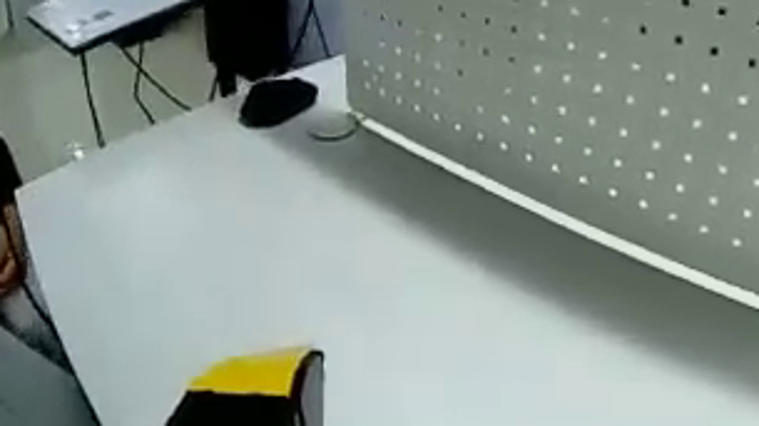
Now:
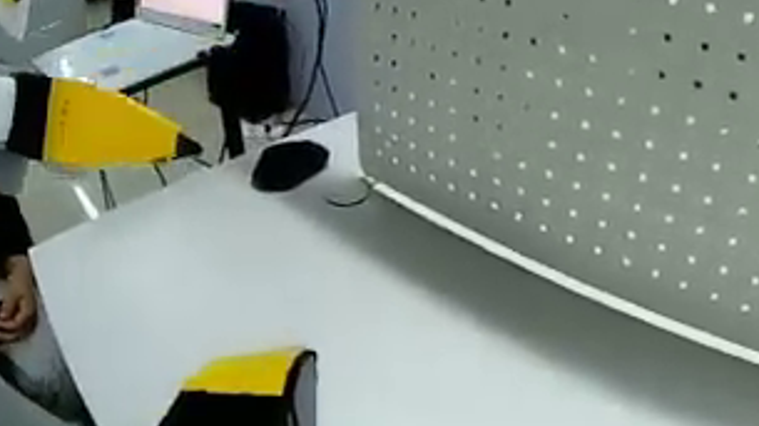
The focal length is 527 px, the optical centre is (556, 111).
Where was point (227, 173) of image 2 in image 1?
[216, 110]
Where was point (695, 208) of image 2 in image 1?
[684, 133]
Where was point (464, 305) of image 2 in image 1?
[445, 235]
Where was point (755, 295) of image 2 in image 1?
[745, 228]
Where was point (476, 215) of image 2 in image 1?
[462, 147]
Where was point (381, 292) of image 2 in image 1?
[362, 223]
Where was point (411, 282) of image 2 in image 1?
[393, 213]
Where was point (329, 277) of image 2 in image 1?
[310, 208]
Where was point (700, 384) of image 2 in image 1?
[687, 322]
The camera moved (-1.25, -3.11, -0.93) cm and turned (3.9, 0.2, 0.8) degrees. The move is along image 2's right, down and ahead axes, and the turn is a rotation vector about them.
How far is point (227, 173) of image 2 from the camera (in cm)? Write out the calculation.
Match in image 1: (216, 110)
Lens distortion: too large to triangulate
Depth ≈ 54.0 cm
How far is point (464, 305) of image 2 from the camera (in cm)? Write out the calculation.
Match in image 1: (445, 235)
Lens distortion: too large to triangulate
Depth ≈ 40.9 cm
